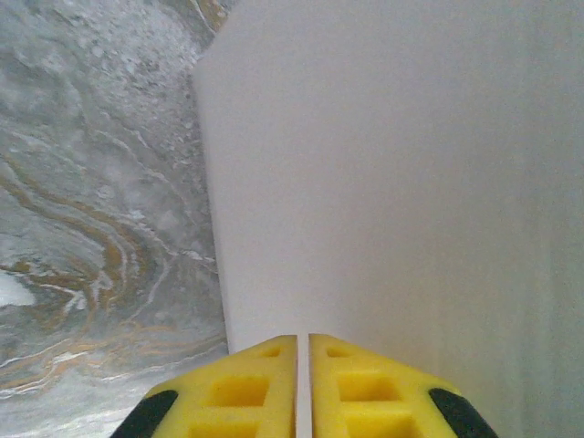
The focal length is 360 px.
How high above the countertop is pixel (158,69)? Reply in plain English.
Its height is 0.0cm.
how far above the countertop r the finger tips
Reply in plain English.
The drop is 9.8cm.
